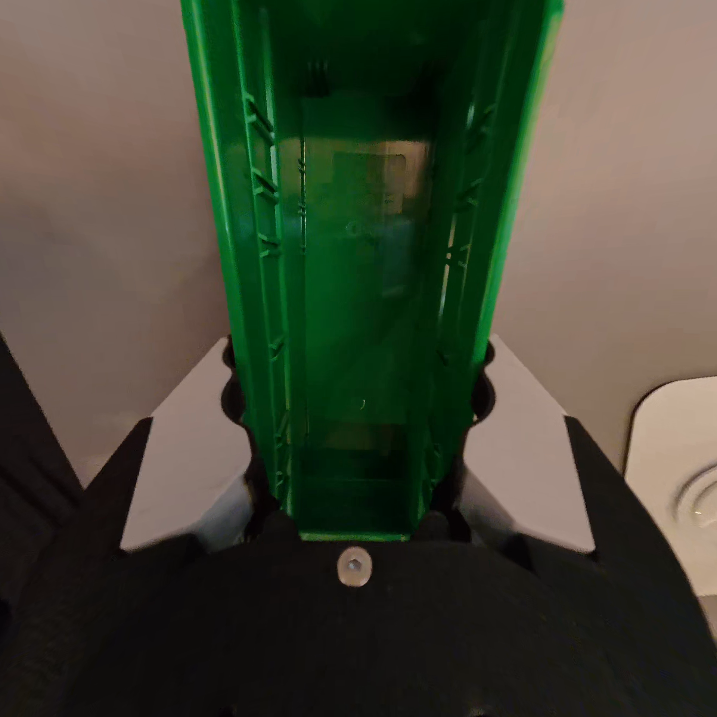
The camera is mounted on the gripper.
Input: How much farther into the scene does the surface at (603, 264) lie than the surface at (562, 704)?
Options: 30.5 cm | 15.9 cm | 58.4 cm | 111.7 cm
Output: 15.9 cm
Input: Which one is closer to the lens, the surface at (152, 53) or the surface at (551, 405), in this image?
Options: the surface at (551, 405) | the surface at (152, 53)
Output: the surface at (551, 405)
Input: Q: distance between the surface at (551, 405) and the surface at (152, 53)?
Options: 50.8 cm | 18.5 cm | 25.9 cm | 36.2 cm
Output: 25.9 cm
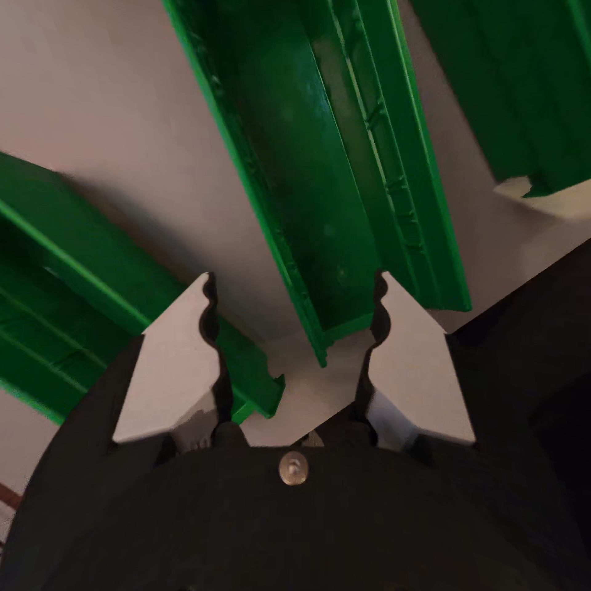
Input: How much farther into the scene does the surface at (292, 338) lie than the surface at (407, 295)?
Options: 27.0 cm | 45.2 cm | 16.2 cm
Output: 16.2 cm
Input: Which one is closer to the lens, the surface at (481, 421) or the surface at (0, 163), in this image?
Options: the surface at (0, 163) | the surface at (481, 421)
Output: the surface at (481, 421)
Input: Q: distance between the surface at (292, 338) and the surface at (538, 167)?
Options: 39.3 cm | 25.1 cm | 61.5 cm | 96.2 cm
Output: 25.1 cm
